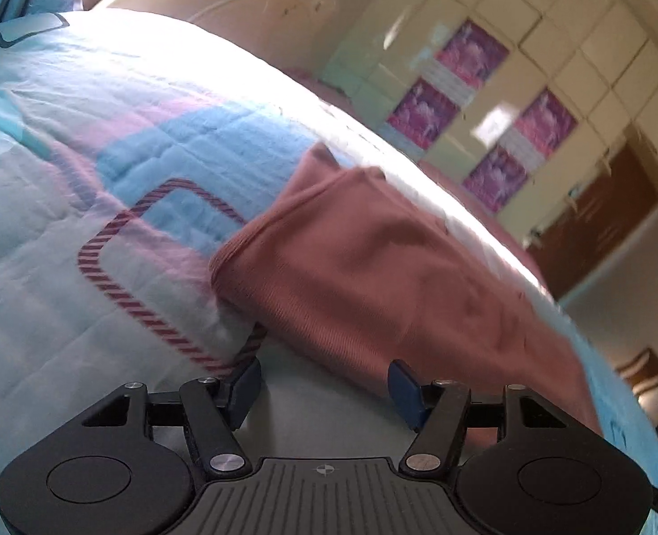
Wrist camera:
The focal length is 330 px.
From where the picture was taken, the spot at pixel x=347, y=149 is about 40.8 cm away.
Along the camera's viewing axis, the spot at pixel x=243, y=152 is 27.2 cm out.
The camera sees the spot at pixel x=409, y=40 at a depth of 193.2 cm.
